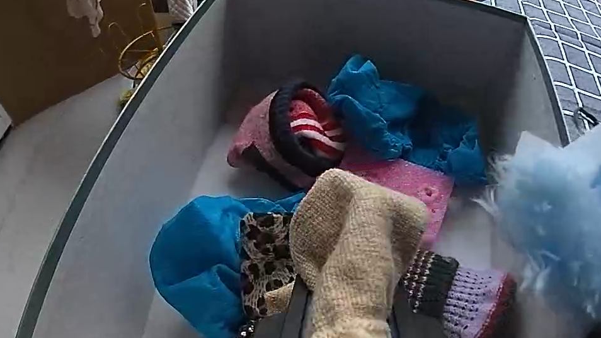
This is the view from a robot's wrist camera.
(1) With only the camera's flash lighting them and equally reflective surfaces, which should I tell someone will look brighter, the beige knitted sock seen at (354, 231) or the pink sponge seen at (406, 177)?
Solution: the beige knitted sock
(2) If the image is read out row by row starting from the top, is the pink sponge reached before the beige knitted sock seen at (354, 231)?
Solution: yes
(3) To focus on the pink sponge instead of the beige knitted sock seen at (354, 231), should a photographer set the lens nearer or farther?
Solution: farther
